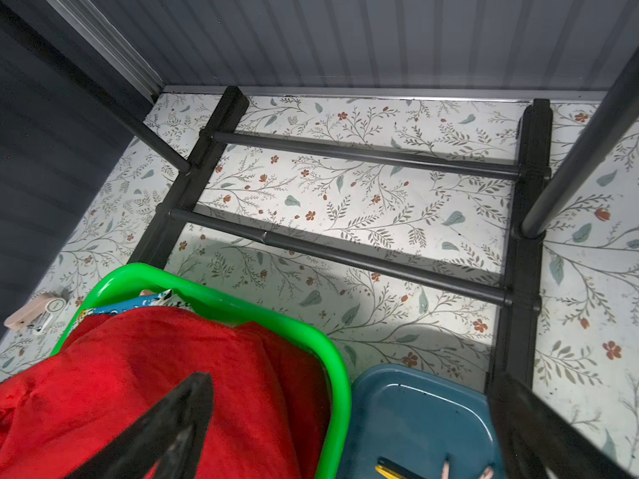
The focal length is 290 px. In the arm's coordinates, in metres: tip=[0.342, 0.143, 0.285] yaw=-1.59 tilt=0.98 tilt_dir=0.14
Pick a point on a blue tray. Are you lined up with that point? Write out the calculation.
Blue tray: pixel (419, 418)
Where the gripper would land if lowered vertically: (409, 392)
Gap right in the picture: about 0.008 m
Gap up in the picture: about -0.023 m
Picture right, in the arm's axes = (cos(yaw), sin(yaw)) = (cos(-1.59), sin(-1.59)) = (-0.019, -1.000)
Picture up, in the arm's axes = (-sin(yaw), cos(yaw)) = (1.000, -0.019)
Move = gap right * picture right + gap up * picture up = 0.008 * (-0.019, -1.000) + (-0.023) * (1.000, -0.019) = (-0.023, -0.008) m
New position = tip + move = (0.342, 0.143) + (-0.023, -0.008) = (0.319, 0.135) m
Distance to move = sqrt((-0.023)^2 + (-0.008)^2) = 0.024 m
Lined up (within 0.02 m)? 0.024 >= 0.02, so no
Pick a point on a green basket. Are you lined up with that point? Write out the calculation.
Green basket: pixel (130, 278)
Where the gripper would land if lowered vertically: (409, 392)
Gap right in the picture: about -0.348 m
Gap up in the picture: about 0.120 m
Picture right, in the arm's axes = (cos(yaw), sin(yaw)) = (cos(-1.59), sin(-1.59)) = (-0.019, -1.000)
Picture up, in the arm's axes = (-sin(yaw), cos(yaw)) = (1.000, -0.019)
Move = gap right * picture right + gap up * picture up = -0.348 * (-0.019, -1.000) + 0.120 * (1.000, -0.019) = (0.127, 0.346) m
New position = tip + move = (0.342, 0.143) + (0.127, 0.346) = (0.469, 0.489) m
Distance to move = sqrt(0.127^2 + 0.346^2) = 0.369 m
Lined up (within 0.02 m)? 0.369 >= 0.02, so no
